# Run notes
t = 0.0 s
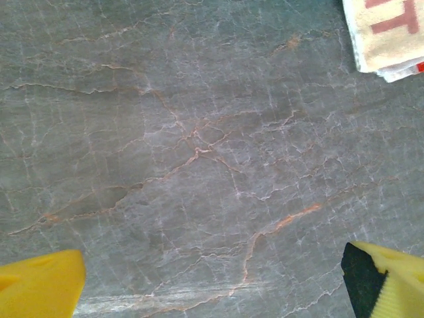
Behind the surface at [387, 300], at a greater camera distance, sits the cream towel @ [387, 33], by 7.8 in.
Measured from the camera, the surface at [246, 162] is 9.4 in away.
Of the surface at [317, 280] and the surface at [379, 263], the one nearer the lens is the surface at [379, 263].
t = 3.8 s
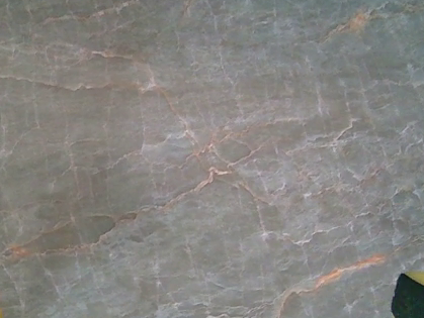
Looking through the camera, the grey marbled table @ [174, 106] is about 9.7 in away.
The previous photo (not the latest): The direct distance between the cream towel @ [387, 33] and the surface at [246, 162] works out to 8.1 in.
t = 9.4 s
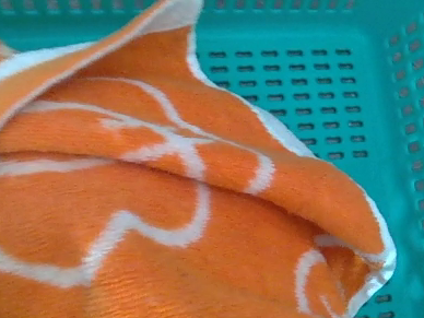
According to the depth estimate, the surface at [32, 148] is 5.6 in from the camera.
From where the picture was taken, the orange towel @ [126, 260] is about 5.1 in away.
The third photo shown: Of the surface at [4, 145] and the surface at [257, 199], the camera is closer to the surface at [4, 145].
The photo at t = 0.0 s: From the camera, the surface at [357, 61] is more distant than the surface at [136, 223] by 3.0 in.
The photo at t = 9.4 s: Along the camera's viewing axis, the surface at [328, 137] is 9.4 in out.
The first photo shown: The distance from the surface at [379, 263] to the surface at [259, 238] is 6.6 in.
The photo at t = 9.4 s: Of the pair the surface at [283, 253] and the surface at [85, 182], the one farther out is the surface at [283, 253].
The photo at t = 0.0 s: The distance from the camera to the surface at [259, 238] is 9.3 in.
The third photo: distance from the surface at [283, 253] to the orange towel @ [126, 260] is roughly 2.6 in
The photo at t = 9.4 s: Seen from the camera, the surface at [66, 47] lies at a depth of 6.5 in.
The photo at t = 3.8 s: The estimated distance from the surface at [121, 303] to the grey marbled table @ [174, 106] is 4.8 in.
